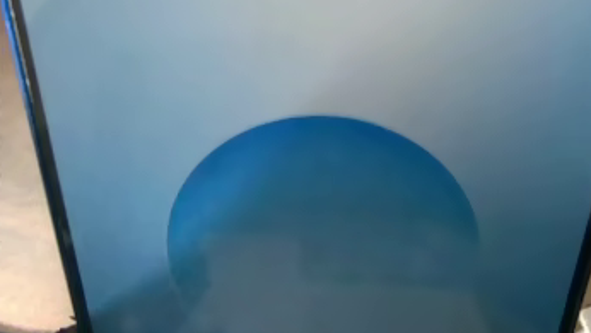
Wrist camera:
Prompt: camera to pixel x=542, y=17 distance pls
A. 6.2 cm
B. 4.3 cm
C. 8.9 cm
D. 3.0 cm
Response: A.

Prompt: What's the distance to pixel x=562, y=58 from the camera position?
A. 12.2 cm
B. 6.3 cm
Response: B.

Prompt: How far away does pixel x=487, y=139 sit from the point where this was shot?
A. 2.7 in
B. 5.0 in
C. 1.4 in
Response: A.

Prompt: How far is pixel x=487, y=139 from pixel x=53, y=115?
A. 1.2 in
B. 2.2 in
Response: B.

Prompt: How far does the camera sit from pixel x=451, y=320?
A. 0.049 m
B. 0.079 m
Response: B.

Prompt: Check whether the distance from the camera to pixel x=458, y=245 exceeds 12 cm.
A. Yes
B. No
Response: B.

